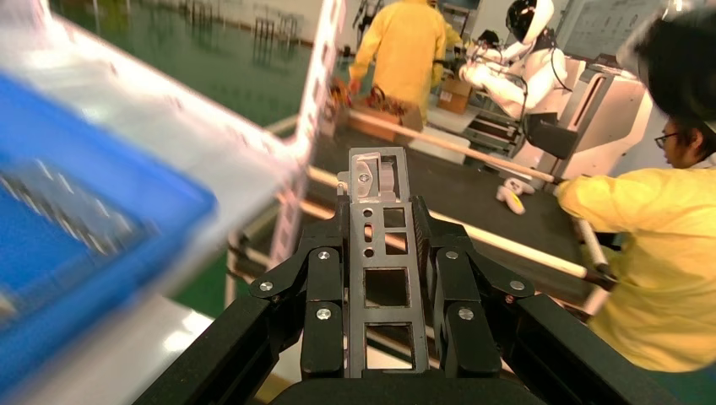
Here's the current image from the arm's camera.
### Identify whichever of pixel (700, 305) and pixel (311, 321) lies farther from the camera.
pixel (700, 305)

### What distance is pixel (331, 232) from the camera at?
about 137mm

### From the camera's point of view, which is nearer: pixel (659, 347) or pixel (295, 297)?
pixel (295, 297)

